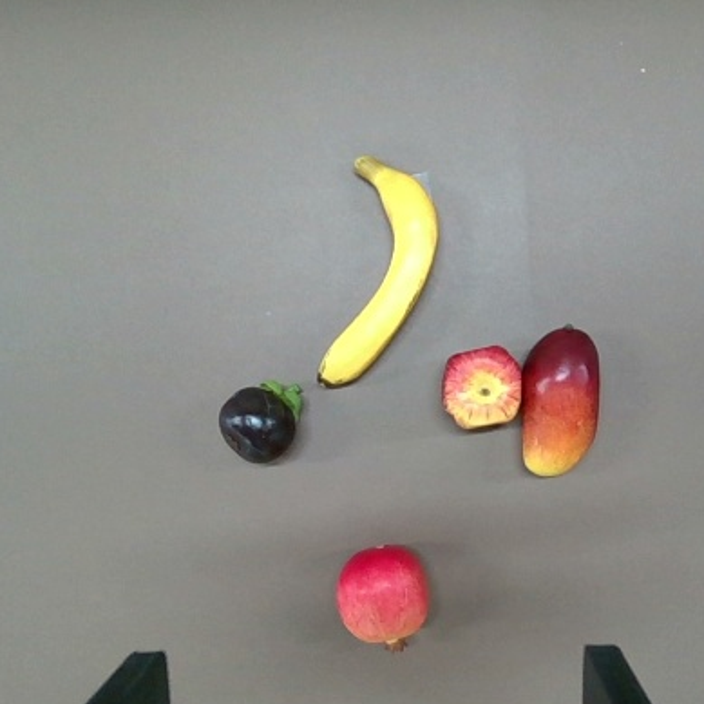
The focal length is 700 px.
(1) Which of the banana or the round red pomegranate leaves more empty space between itself and the bottom of the image?
Solution: the banana
(2) Ranking the objects by how close they appear to the image's bottom edge, closest first, does the banana rank above the round red pomegranate?
Solution: no
